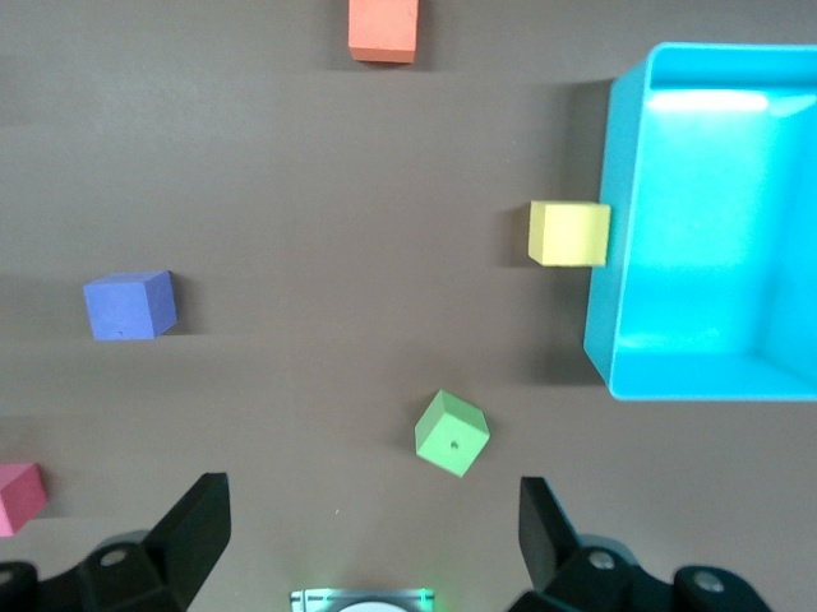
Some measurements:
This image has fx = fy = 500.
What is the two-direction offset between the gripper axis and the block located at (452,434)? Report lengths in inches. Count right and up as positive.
(+2.3, -4.8)
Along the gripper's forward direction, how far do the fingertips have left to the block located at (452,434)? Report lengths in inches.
14.4
